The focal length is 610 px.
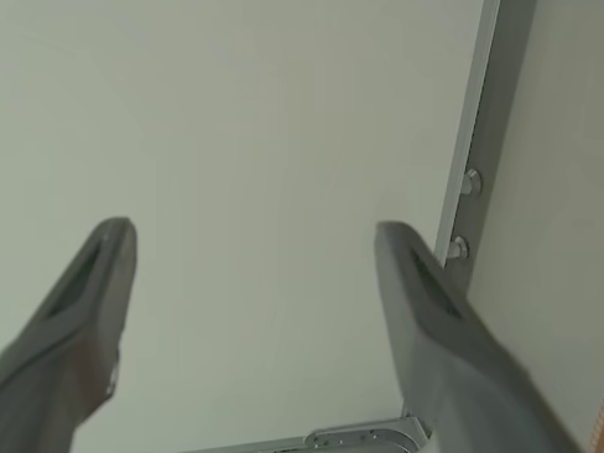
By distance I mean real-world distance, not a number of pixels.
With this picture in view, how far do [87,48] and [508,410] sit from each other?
2.024 feet

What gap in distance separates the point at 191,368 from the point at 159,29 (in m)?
0.473

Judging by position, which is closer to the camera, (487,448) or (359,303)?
(487,448)

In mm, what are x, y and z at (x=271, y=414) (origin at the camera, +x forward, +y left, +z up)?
(941, 47, -284)

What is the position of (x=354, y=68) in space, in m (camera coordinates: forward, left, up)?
(0.693, -0.060, 0.180)

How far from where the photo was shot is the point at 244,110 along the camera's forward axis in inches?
26.94

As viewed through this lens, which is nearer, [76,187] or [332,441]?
[76,187]

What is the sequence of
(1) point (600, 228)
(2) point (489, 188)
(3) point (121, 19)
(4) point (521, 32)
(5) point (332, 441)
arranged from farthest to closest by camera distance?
(5) point (332, 441) > (2) point (489, 188) > (4) point (521, 32) > (1) point (600, 228) > (3) point (121, 19)

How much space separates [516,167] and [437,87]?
0.511ft

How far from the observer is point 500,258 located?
84.9 centimetres

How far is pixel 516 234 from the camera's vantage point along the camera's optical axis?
81.1 centimetres

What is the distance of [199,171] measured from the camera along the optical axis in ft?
2.319

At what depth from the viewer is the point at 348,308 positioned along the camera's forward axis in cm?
87.3

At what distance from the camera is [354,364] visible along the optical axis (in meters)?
0.932

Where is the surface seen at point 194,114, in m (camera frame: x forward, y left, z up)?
(0.670, 0.120, 0.126)

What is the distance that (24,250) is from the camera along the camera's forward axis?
2.276 feet

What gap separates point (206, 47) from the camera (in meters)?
0.636

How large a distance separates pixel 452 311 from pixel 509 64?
759 mm

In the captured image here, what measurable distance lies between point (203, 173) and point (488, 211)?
404 millimetres

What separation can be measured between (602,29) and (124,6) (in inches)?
19.15

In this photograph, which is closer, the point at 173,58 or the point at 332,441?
the point at 173,58

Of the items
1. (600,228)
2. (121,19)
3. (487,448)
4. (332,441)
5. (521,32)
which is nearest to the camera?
(487,448)

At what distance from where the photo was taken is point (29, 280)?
2.341 ft
